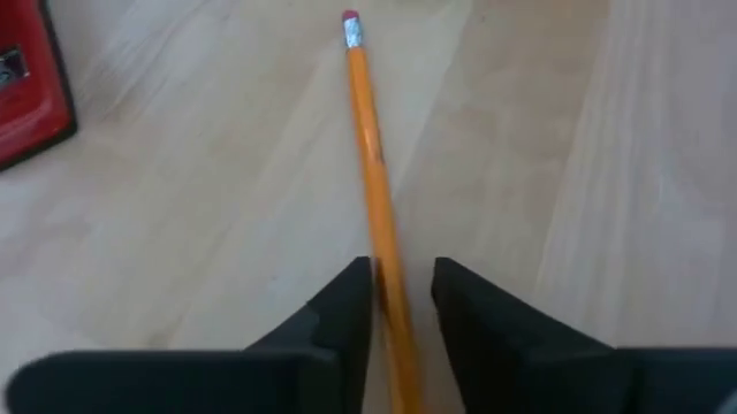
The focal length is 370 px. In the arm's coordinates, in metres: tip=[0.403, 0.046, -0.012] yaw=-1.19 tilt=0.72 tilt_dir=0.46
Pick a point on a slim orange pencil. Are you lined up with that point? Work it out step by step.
Slim orange pencil: at (371, 184)
Spot straight below the gripper: (405, 275)
Gap right in the image: about -0.010 m
Gap up in the image: about 0.026 m
Image right, in the arm's axes = (cos(yaw), sin(yaw)) = (cos(-1.19), sin(-1.19)) = (0.372, -0.928)
Image up, in the arm's axes = (-sin(yaw), cos(yaw)) = (0.928, 0.372)
Move = gap right * image right + gap up * image up = -0.010 * (0.372, -0.928) + 0.026 * (0.928, 0.372) = (0.020, 0.019) m
Target = tip + move = (0.403, 0.046) + (0.020, 0.019) = (0.423, 0.065) m
Length of the move = sqrt(0.020^2 + 0.019^2) = 0.028 m
Lined up (within 0.02 m)? 0.028 >= 0.02, so no
